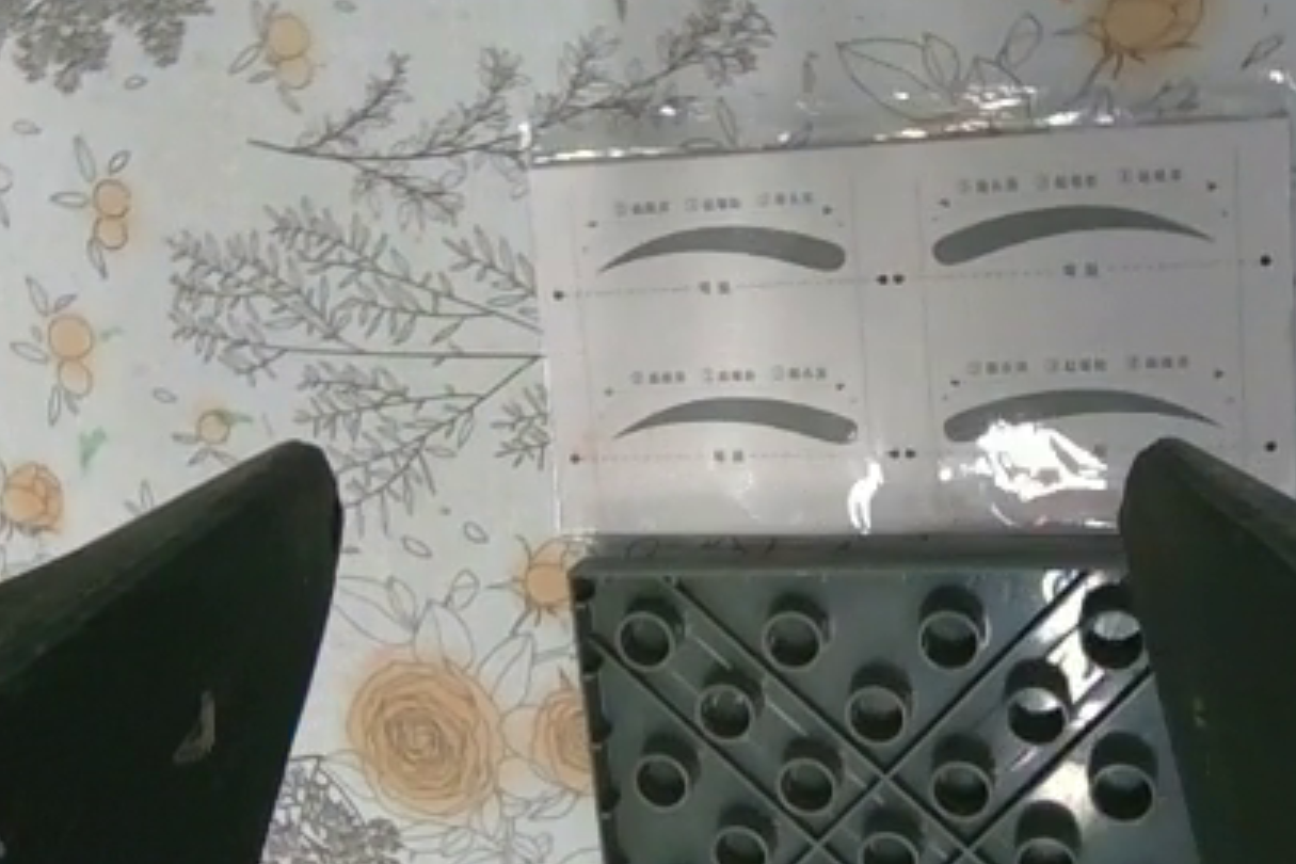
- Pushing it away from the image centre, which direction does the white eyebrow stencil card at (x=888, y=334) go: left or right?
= right
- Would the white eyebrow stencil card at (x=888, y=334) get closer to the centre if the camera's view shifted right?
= yes
